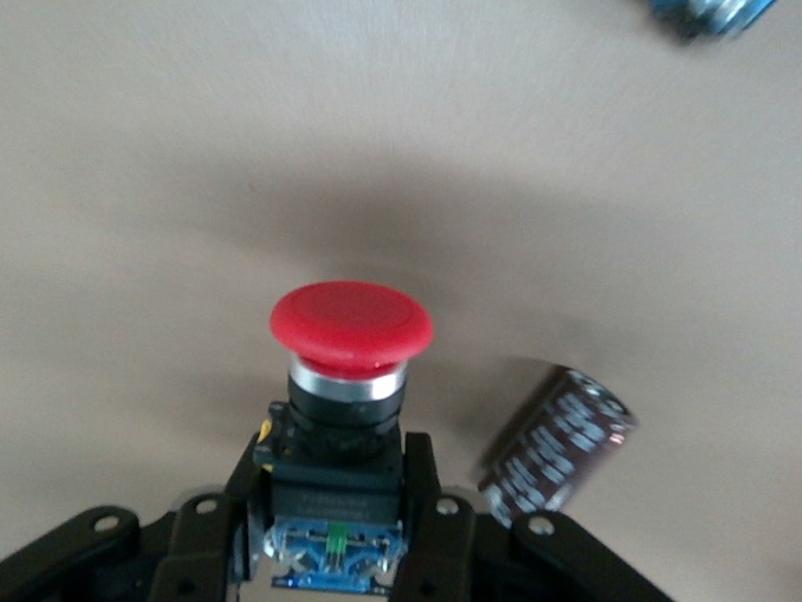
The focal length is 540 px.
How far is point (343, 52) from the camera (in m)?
0.179
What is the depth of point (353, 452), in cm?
13.0
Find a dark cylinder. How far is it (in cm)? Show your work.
Position in the image: (557, 441)
Edges: (511, 417), (583, 482)
Size in pixels = sqrt((583 - 511)^2 + (482 - 417)^2) = 97 px
True size ≈ 3.6 cm
Depth = focal length * true size / size in pixels = 540 * 3.6 / 97 = 20.0 cm
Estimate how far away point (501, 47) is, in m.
0.176
